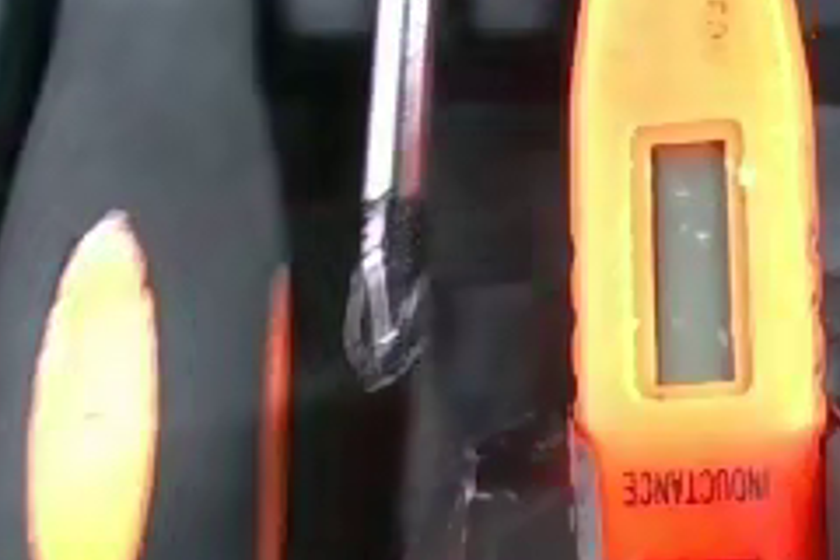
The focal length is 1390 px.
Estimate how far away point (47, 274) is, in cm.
10.3
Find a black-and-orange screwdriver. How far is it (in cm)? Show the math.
Position in the image: (124, 551)
Edges: (20, 181), (279, 190)
Size in pixels = √((279 - 20)² + (190 - 181)²) = 259 px
True size ≈ 1.9 cm
Depth = focal length × true size / size in pixels = 1390 × 1.9 / 259 = 10.2 cm
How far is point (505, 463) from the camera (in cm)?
8.9
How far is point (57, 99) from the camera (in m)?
0.108
